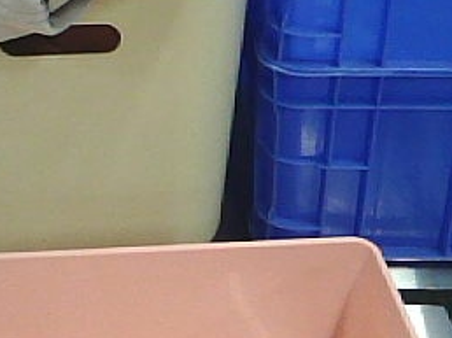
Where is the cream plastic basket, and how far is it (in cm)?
(135, 142), 58.6 cm
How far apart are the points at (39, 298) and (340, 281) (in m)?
0.183
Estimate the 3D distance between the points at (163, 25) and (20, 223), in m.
0.182
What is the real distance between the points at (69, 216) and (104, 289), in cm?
10.3
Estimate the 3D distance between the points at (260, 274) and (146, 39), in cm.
16.2
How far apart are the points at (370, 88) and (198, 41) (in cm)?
12.6
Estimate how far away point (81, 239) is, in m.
0.619
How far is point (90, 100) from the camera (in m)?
0.569
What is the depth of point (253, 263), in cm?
51.7
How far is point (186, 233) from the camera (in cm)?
62.7
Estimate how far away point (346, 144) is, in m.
0.608
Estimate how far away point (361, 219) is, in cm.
63.9
